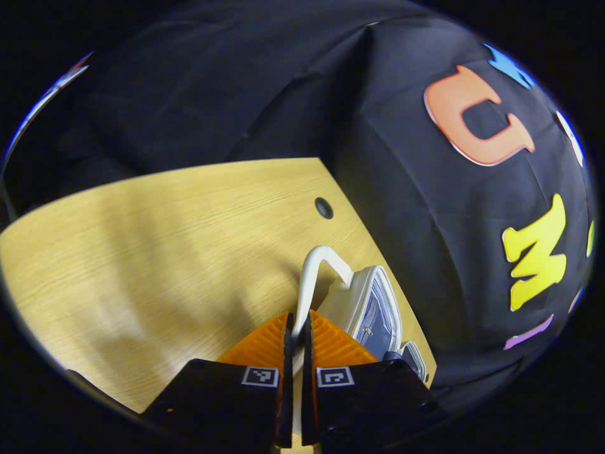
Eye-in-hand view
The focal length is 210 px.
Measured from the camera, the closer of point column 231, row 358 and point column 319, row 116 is point column 231, row 358.
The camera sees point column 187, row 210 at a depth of 180 mm.
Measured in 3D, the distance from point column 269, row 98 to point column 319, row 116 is 141 mm.
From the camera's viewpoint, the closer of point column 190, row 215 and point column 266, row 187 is point column 190, row 215.
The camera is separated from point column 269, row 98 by 407 mm.
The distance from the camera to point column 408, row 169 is 391 mm.
